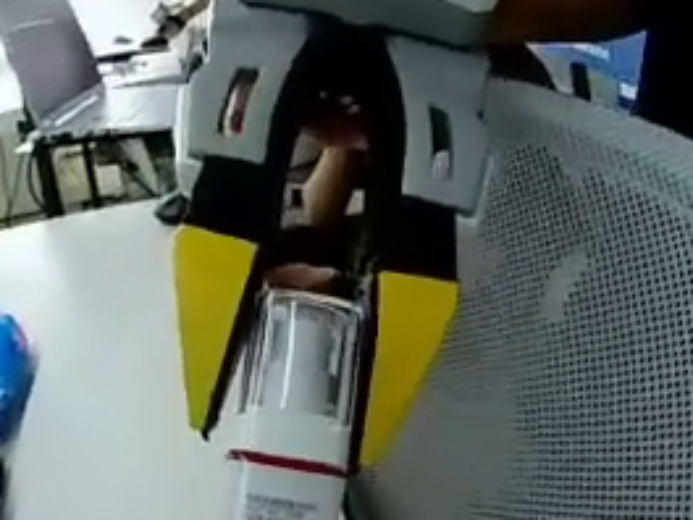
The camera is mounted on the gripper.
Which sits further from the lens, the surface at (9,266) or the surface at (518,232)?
surface at (9,266)
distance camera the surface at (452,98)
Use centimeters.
16.2
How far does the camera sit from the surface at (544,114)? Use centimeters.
27.0
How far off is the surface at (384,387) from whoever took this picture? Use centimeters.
12.8
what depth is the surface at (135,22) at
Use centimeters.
403.8
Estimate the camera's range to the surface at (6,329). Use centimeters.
41.3
